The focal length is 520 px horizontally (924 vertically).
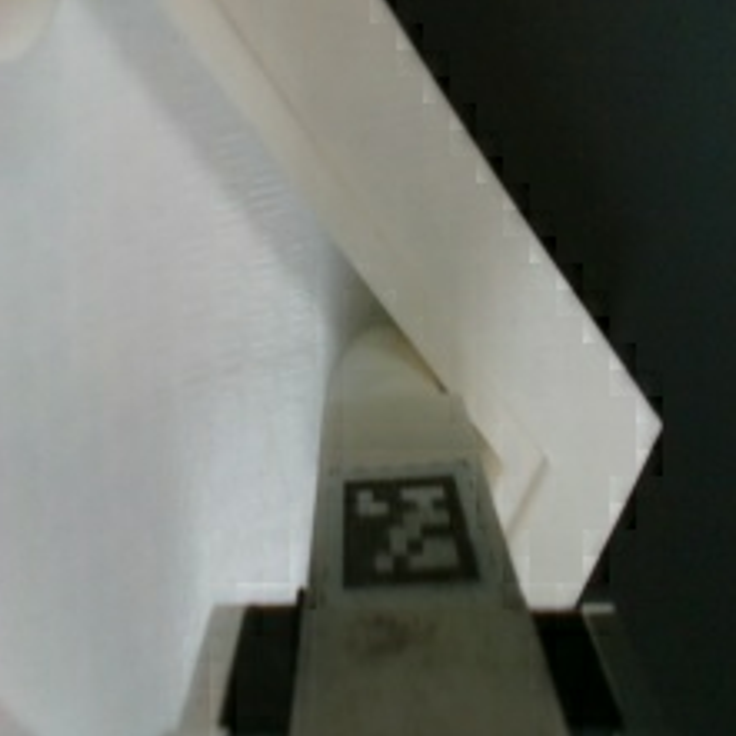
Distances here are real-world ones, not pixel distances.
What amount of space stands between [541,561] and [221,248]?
0.09m

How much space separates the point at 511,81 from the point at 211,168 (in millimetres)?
76

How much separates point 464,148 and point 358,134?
22 millimetres

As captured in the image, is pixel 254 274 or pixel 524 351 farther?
pixel 254 274

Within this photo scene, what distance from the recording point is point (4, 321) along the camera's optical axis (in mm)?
133

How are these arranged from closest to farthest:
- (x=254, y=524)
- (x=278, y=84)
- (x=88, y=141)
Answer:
(x=278, y=84) → (x=88, y=141) → (x=254, y=524)

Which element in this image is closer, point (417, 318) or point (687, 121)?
point (417, 318)

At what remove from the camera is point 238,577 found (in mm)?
151

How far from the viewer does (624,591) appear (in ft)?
0.53

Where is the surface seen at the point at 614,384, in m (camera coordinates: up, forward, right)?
(-0.002, 0.118, 0.056)

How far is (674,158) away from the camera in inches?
5.49

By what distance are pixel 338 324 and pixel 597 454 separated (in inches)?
2.60

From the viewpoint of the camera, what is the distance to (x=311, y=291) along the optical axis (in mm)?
137

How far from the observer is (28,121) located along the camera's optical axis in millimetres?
125

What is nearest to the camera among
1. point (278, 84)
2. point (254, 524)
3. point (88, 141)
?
point (278, 84)

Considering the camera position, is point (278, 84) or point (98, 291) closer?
point (278, 84)

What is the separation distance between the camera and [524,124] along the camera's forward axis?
0.14 meters

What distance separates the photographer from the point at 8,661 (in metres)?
0.15

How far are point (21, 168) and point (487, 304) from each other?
0.11 meters

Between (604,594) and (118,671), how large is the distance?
145mm

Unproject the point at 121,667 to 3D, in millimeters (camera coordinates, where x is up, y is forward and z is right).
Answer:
(-49, 153, -71)

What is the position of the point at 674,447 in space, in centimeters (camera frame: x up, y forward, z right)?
(-1.3, 15.5, 9.0)

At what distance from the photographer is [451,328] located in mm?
114
